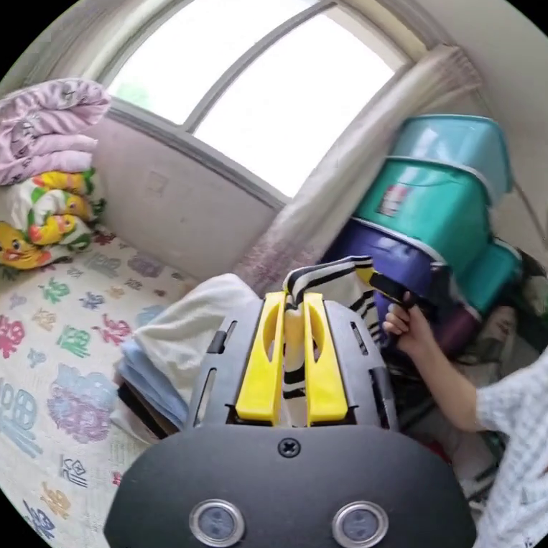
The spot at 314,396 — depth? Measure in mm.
61 mm
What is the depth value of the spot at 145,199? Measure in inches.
32.1 in
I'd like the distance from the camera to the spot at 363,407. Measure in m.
0.055 m
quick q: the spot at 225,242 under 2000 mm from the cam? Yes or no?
yes
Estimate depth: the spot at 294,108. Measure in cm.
84.5 cm
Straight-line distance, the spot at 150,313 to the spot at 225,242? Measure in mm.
480 mm
